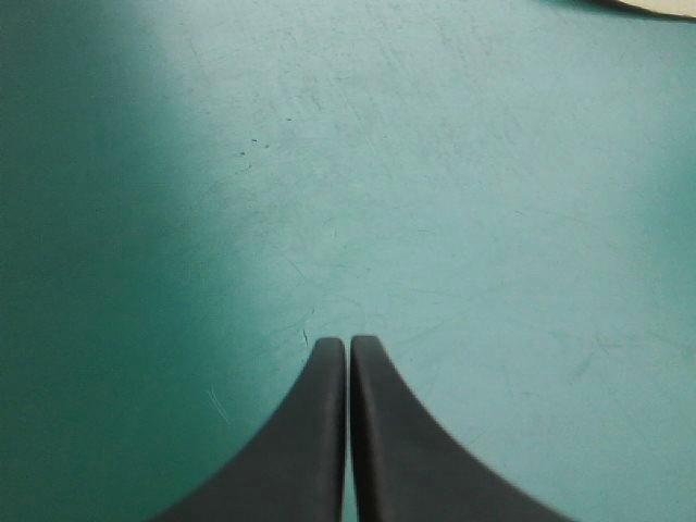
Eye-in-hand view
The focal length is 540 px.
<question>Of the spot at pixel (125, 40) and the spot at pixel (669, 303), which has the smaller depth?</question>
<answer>the spot at pixel (669, 303)</answer>
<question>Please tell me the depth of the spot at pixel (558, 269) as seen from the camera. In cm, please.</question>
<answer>around 30.8 centimeters</answer>
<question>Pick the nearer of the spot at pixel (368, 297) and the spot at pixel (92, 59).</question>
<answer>the spot at pixel (368, 297)</answer>
